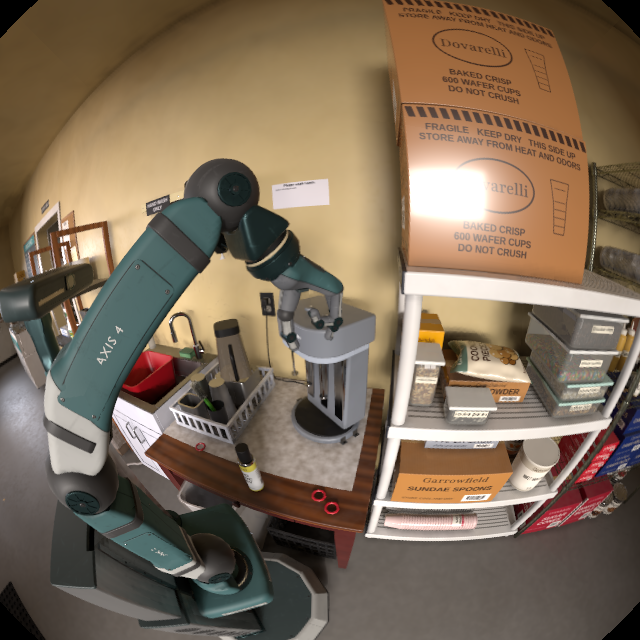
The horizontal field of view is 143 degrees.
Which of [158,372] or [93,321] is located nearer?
[93,321]

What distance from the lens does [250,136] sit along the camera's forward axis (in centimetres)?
88.3

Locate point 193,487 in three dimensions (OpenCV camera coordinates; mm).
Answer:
(-548, 726, 854)

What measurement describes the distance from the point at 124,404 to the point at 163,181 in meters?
1.19

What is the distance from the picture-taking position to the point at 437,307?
96.4 centimetres

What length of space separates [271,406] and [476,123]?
1210 mm

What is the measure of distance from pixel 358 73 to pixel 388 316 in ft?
3.38

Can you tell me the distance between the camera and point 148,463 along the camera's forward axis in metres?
1.26

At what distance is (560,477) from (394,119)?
5.184 feet

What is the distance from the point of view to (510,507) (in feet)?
2.99

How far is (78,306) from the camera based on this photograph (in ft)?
6.00

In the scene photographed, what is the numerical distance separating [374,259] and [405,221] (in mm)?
345

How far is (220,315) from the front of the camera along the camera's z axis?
4.192ft

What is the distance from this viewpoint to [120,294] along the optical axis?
159mm

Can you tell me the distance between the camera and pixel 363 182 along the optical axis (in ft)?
2.82

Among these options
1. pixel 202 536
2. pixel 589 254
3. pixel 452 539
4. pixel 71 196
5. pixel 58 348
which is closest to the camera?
pixel 58 348

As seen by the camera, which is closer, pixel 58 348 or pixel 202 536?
pixel 58 348

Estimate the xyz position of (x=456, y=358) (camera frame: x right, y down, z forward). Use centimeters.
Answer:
(47.5, 13.4, 80.1)

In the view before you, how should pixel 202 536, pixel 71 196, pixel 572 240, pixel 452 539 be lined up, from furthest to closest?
pixel 71 196 > pixel 452 539 > pixel 572 240 > pixel 202 536

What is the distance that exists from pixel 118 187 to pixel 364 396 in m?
1.90

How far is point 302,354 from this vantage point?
0.76m

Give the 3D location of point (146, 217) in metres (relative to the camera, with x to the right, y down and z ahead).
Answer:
(-1.015, -0.600, 1.182)

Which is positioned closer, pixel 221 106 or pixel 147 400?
pixel 221 106
